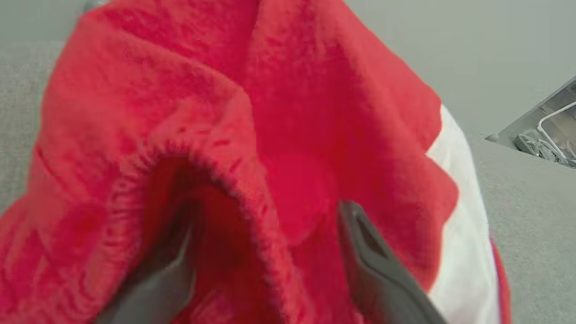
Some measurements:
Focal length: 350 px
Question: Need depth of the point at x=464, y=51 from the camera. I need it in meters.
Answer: Estimated at 0.688 m.

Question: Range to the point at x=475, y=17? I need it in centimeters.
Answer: 63.3 cm from the camera.

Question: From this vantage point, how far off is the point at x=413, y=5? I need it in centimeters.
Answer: About 57.5 cm from the camera.

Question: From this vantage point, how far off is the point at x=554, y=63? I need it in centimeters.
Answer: Close to 80.0 cm.

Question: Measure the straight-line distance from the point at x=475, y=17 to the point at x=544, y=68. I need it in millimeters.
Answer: Best guess: 294 mm.

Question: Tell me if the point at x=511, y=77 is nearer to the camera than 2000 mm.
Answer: yes

